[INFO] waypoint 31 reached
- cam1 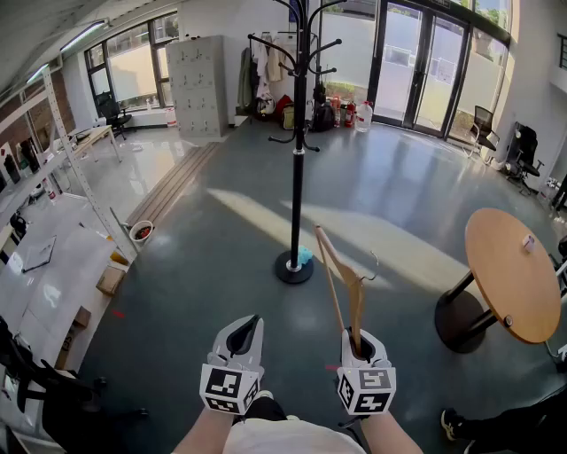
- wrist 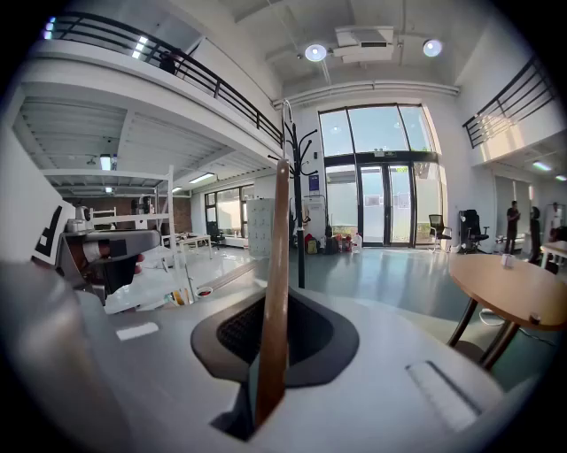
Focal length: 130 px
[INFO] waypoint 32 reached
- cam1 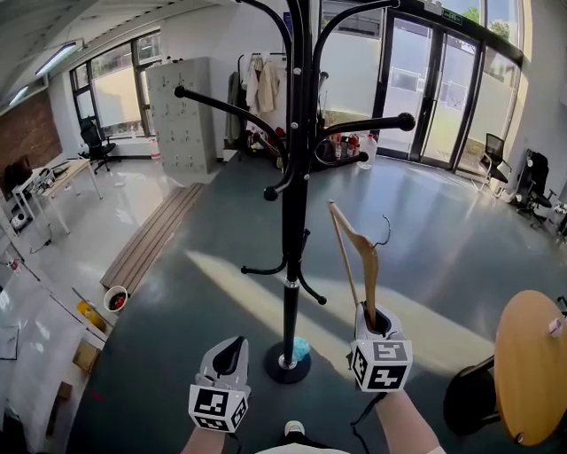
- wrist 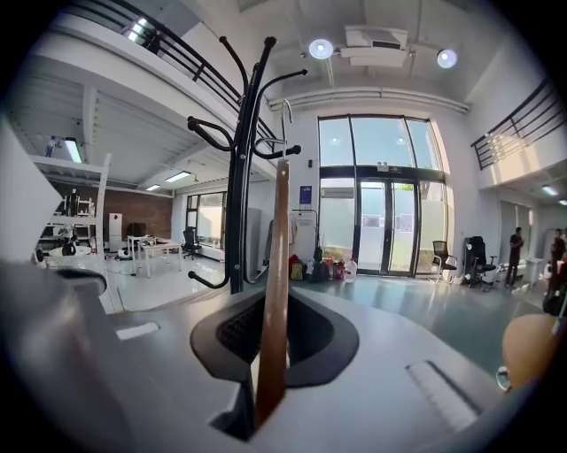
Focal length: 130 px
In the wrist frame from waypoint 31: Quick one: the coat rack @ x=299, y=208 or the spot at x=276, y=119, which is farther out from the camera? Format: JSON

{"result": "spot at x=276, y=119"}

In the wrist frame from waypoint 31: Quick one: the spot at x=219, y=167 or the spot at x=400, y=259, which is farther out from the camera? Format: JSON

{"result": "spot at x=219, y=167"}

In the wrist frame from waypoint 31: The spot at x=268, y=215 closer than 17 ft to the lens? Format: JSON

{"result": true}

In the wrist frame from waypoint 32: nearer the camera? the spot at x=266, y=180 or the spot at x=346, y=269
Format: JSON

{"result": "spot at x=346, y=269"}

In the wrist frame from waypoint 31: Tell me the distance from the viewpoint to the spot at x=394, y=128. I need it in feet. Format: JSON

{"result_ft": 8.6}

